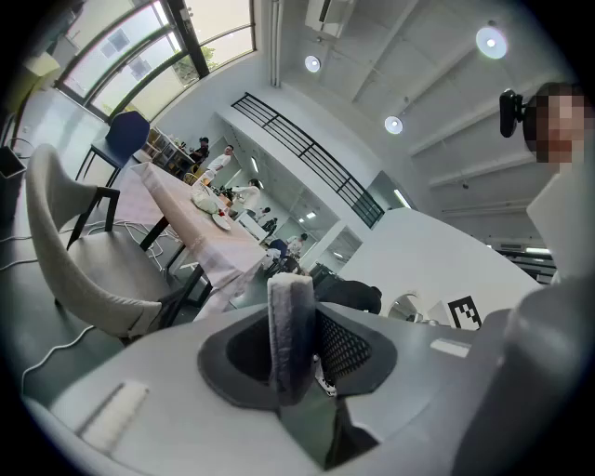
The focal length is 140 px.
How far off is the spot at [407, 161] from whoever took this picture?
3.5 metres.
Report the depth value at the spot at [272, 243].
3.2 metres.
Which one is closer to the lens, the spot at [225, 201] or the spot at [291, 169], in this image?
The spot at [225, 201].
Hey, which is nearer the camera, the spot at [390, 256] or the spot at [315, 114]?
The spot at [390, 256].
